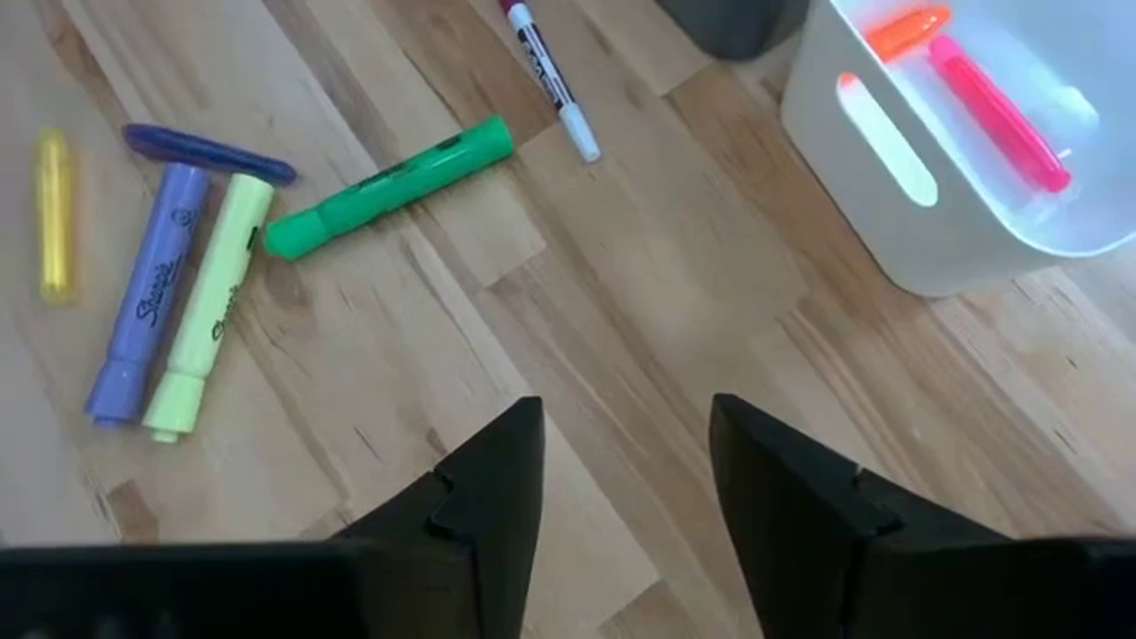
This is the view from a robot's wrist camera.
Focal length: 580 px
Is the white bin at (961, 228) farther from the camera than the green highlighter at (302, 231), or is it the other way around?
the green highlighter
